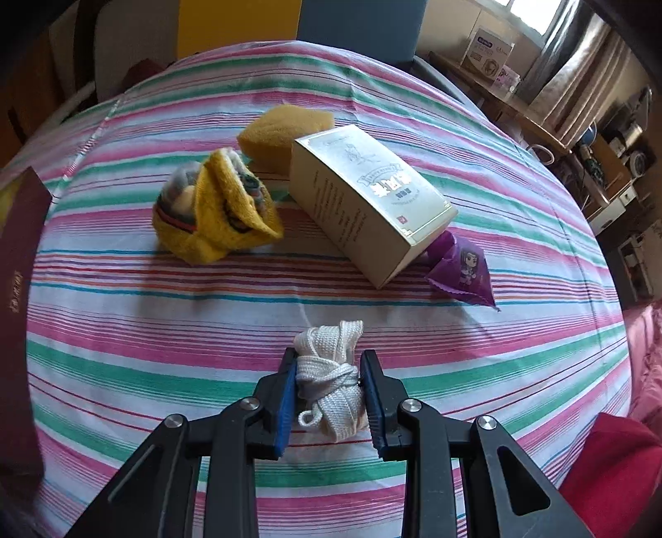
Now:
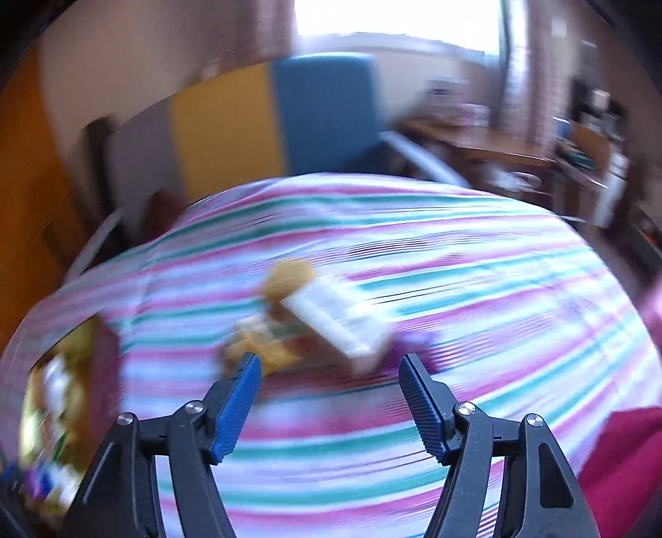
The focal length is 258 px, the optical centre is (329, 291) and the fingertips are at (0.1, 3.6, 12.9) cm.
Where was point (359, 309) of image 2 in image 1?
[405, 177]
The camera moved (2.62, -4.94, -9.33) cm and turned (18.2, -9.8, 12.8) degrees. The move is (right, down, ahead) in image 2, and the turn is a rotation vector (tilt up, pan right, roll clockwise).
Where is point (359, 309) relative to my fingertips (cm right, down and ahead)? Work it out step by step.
Match in image 1: (405, 177)
Lens distortion: too large to triangulate
Depth by eye ≈ 23.7 cm
Right of the camera = (x − centre x) × depth ÷ focal length = (359 − 329) × 23.7 ÷ 258 = 2.8 cm
Down from the camera = (y − centre y) × depth ÷ focal length = (309 − 291) × 23.7 ÷ 258 = 1.7 cm
From the fingertips = (right, down, depth) − fingertips = (2.8, 1.7, 23.7) − (0.1, 3.6, 12.9) = (2.7, -1.9, 10.8) cm
Between the fingers? no
